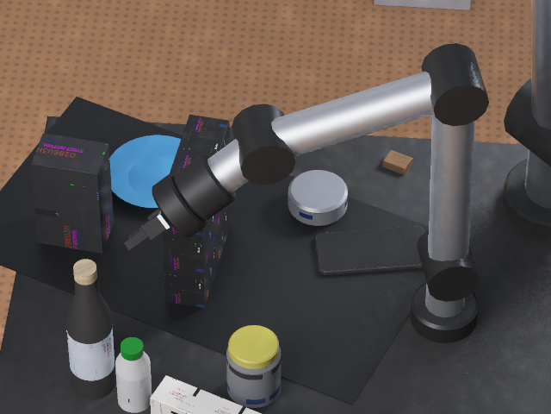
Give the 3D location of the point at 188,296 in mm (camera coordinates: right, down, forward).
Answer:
(-121, 123, 3561)

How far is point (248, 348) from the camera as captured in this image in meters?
3.398

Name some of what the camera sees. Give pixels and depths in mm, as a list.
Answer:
- can (318, 197): 3668 mm
- jar (253, 366): 3388 mm

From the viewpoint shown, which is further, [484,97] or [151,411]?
[151,411]

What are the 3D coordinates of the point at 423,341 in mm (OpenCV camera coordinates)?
(202, 184, 3533)

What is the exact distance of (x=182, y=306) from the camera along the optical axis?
3.574 m

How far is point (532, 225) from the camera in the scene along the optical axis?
3.650 metres

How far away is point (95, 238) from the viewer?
3.620m

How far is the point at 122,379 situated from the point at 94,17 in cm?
186.5

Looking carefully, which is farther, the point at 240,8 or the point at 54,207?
the point at 240,8

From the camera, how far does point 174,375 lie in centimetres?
349.1

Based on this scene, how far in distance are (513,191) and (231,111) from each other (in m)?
1.374

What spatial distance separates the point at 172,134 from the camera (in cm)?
380.4

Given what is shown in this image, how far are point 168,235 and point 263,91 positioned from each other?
1.562 m

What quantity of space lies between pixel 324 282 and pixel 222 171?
377 mm

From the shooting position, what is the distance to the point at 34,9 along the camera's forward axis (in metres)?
5.174

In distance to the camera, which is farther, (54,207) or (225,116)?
(225,116)

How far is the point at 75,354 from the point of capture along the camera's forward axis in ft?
11.164
